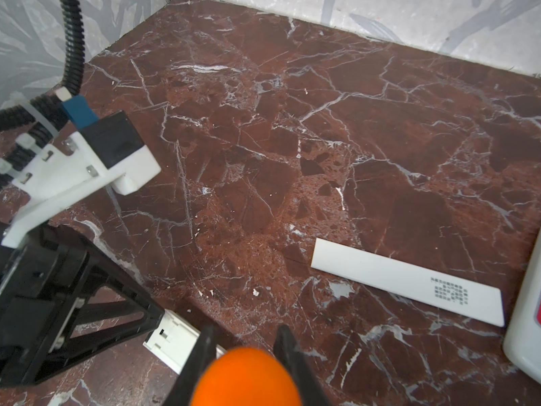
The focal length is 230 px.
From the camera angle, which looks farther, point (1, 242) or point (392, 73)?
point (392, 73)

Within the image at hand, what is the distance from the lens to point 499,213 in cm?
25.6

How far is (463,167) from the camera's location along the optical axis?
0.923 feet

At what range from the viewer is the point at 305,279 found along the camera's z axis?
0.222m

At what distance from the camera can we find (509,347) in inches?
7.68

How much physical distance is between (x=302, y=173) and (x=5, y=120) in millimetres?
247

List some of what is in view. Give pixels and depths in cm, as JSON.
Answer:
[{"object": "orange screwdriver", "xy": [245, 377], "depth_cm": 6.0}]

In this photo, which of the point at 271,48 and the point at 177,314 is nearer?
the point at 177,314

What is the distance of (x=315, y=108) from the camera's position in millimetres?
327

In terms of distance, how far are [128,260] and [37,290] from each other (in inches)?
5.80

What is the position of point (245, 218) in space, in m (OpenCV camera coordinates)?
(-0.030, 0.016, 0.250)

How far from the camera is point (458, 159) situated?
0.286 metres

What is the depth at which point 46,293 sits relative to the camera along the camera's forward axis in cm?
9.9

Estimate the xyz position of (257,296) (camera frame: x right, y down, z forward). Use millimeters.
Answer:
(-14, 83, 214)

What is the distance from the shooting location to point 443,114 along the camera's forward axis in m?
0.318

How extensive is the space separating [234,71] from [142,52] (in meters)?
0.191

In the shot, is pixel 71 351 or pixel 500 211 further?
pixel 500 211

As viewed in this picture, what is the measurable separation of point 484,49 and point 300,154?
331 millimetres
